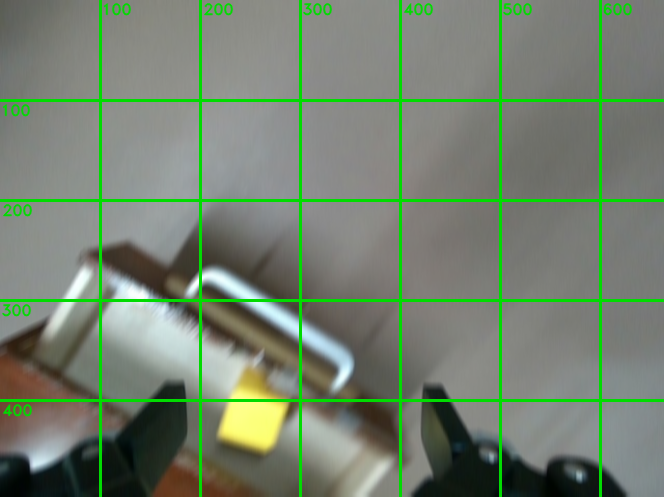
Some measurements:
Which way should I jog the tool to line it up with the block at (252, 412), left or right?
left
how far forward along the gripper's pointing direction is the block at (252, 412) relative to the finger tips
around 188mm
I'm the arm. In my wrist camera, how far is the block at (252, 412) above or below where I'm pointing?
110mm down
